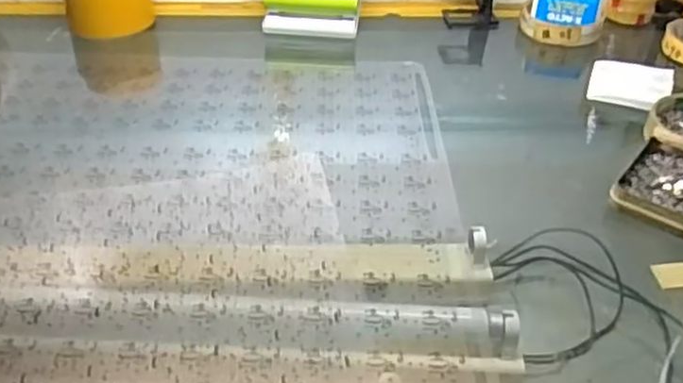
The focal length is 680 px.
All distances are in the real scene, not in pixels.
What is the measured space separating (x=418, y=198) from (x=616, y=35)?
438mm

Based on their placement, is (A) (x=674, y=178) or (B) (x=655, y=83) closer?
(A) (x=674, y=178)

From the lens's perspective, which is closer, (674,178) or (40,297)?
(40,297)

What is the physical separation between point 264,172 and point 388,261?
125 millimetres

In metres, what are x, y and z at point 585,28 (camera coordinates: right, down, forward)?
(0.252, -0.169, 0.707)

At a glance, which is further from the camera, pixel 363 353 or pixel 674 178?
pixel 674 178

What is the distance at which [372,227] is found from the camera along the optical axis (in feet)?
1.52

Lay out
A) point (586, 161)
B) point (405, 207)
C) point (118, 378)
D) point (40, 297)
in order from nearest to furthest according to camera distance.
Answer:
1. point (118, 378)
2. point (40, 297)
3. point (405, 207)
4. point (586, 161)

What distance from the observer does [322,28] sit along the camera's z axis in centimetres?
70.9

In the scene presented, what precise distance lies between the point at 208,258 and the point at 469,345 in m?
0.17

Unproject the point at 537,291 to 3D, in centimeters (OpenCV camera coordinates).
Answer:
(18.2, 9.2, 65.1)

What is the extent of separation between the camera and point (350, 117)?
0.58 metres

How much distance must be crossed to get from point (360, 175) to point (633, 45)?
0.46 meters

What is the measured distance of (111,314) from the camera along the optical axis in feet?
1.29

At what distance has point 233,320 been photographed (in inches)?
15.40

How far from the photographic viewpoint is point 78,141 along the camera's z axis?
53.2cm

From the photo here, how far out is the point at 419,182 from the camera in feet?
1.67

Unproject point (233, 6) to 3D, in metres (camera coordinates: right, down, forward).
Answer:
(-0.124, -0.214, 0.769)

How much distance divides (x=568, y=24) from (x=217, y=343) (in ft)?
1.70

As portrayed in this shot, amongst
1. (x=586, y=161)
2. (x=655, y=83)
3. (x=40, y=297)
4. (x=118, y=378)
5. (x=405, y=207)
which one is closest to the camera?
(x=118, y=378)

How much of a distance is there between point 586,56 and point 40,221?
1.830ft

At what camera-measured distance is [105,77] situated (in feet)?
2.03

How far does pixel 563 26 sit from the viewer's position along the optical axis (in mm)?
709
